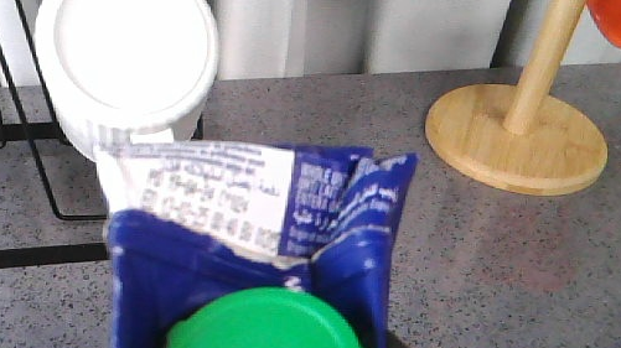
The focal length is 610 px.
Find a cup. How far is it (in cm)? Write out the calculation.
Position in the image: (124, 27)
Endpoints: (41, 69), (216, 32)
Apparent size = sqrt((216 - 41)^2 + (69 - 32)^2) = 179 px
True size ≈ 7.3 cm
Distance from the camera = focal length * true size / apparent size = 610 * 7.3 / 179 = 24.9 cm
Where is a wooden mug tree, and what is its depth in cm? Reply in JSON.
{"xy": [521, 141], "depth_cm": 44.7}
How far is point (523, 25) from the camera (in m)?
0.520
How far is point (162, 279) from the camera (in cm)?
9.0
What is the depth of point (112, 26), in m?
0.251
